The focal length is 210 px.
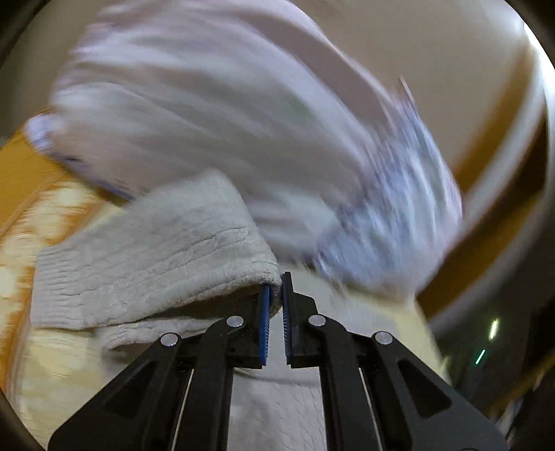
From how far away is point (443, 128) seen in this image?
38.8 cm

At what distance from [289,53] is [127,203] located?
290mm

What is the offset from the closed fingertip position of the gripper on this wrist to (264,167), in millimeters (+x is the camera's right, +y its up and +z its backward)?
(-14, 107, -125)

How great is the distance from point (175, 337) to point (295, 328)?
43 millimetres

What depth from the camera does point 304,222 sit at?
12.60 inches

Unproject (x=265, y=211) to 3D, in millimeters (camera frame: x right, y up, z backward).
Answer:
(-14, 22, -293)

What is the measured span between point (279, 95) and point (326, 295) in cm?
31.3

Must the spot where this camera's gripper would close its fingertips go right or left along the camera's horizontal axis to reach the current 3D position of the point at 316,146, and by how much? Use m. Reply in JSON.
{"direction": "right", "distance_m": 0.050}

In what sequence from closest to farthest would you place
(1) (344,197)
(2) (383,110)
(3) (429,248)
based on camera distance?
1. (2) (383,110)
2. (1) (344,197)
3. (3) (429,248)

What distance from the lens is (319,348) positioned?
0.06 meters

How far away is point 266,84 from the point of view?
0.20 metres

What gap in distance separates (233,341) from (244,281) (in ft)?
0.12

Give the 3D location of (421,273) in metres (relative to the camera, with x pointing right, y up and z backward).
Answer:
(0.360, -0.116, -0.436)

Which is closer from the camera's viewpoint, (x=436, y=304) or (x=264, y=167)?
(x=264, y=167)

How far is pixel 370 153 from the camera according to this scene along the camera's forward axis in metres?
0.31

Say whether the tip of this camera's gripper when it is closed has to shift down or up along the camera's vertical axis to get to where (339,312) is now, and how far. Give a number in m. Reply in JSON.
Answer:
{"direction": "down", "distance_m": 0.112}

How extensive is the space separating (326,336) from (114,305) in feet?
0.39

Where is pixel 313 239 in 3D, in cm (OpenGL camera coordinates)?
(6.0, -2.1, -34.7)

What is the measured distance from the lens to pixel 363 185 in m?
0.35

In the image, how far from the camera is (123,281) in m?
0.10

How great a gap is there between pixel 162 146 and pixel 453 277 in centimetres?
192.7

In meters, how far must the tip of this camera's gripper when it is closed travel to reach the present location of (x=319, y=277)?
0.26

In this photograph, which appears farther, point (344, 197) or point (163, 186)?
point (344, 197)

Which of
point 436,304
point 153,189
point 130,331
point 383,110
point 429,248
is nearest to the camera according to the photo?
point 130,331

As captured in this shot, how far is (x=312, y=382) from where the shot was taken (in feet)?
0.68

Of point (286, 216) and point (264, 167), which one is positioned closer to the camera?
point (264, 167)

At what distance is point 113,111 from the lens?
0.17 m
